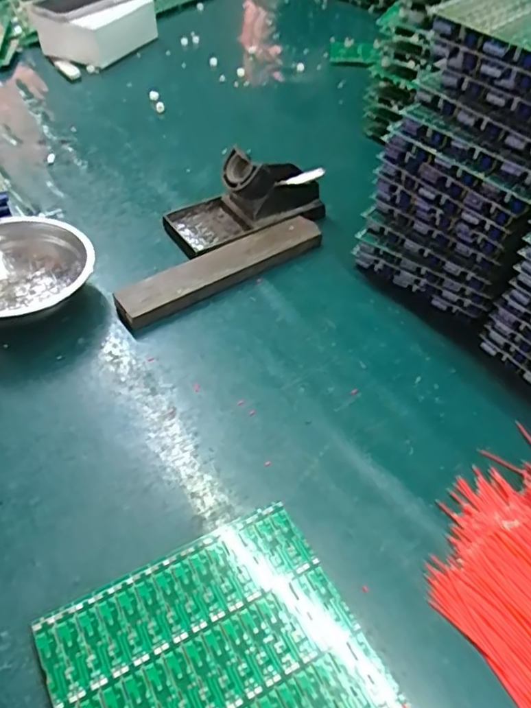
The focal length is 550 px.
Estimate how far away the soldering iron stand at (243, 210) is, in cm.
52.8
